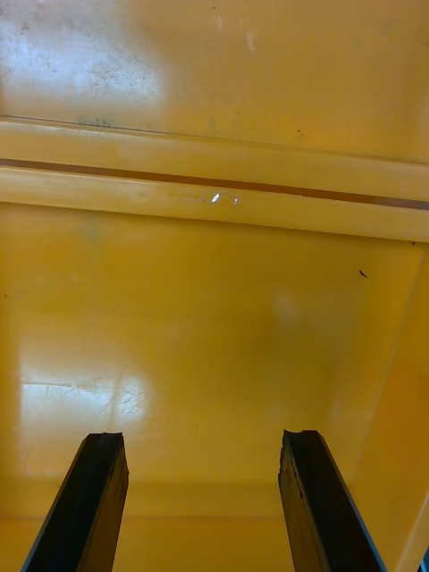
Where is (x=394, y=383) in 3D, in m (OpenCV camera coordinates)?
(0.145, 0.082, 0.267)

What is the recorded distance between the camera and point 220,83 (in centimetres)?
19.8

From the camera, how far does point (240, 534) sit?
30.3 centimetres

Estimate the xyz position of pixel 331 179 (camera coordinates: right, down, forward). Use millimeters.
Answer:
(56, -44, 156)

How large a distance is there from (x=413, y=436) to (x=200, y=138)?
0.25m

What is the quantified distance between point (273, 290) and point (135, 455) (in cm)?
17.3

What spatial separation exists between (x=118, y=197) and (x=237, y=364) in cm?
15.8

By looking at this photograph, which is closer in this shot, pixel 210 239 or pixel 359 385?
pixel 210 239

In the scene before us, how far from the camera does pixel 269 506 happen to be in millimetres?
310

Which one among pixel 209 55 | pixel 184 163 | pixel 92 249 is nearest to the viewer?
pixel 184 163

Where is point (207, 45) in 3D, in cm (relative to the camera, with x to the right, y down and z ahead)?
(0.1, -12.8, 19.1)

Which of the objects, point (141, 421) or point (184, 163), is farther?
point (141, 421)

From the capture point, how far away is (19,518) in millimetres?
293

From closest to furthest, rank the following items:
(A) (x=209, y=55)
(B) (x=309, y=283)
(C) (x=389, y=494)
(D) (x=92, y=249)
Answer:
(A) (x=209, y=55) → (D) (x=92, y=249) → (B) (x=309, y=283) → (C) (x=389, y=494)

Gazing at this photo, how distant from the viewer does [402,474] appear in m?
0.25

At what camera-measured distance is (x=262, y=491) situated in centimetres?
30.3

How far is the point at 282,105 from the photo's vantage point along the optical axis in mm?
204

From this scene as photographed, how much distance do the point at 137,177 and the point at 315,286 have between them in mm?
149

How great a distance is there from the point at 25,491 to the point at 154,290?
208 mm

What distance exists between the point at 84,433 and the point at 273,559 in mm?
193

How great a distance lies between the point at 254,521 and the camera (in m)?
0.31

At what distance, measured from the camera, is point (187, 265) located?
0.23 metres
